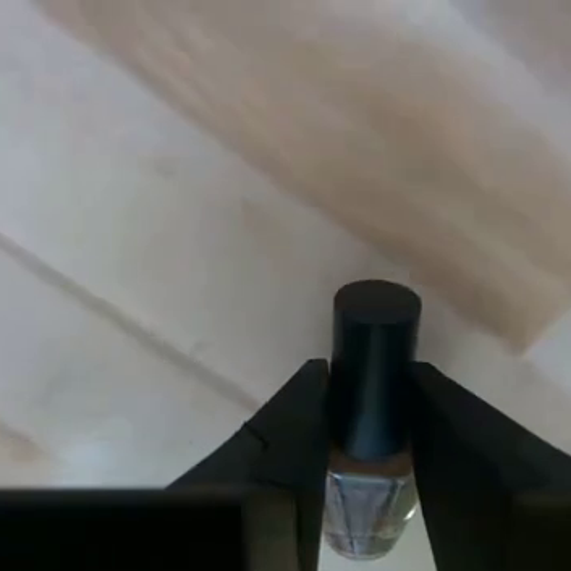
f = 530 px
Operator: How long is it, the dark cap near 377,306?
Robot: 33 mm
Operator: Give your best guess for how wide the dark cap near 377,306 is.
Robot: 13 mm
Operator: Can you tell how far the dark cap near 377,306 is from the camera?
Robot: 91 mm
